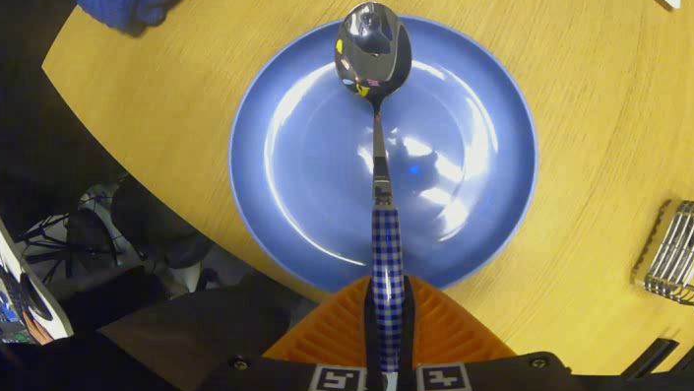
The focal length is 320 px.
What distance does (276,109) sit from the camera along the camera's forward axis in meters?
0.222

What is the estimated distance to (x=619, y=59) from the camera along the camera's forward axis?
0.182 metres

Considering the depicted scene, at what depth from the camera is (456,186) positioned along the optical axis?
214 millimetres

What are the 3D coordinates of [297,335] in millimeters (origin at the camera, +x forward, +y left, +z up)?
(100, 18, -55)

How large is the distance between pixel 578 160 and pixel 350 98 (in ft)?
0.604

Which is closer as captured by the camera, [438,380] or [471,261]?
[438,380]

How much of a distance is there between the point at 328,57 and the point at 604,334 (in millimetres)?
379

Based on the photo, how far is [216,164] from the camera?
25.2 centimetres

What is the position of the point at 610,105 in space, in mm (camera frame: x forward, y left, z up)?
(190, -216, 78)

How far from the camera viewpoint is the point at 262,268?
25.0 cm

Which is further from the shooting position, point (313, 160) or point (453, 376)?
point (313, 160)

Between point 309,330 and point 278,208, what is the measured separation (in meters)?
0.140

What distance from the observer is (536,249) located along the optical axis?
0.215 m

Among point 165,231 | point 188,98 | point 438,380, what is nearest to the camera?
point 438,380

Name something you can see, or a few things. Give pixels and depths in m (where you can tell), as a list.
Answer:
- blue-and-white checked handle (387,276): 0.128 m
- round wooden table (591,82): 0.192 m
- spoon (372,52)
- blue plate (306,180): 0.230 m

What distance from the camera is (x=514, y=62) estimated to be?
0.203 meters

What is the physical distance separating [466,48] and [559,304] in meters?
0.248

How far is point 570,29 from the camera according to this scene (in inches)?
7.44
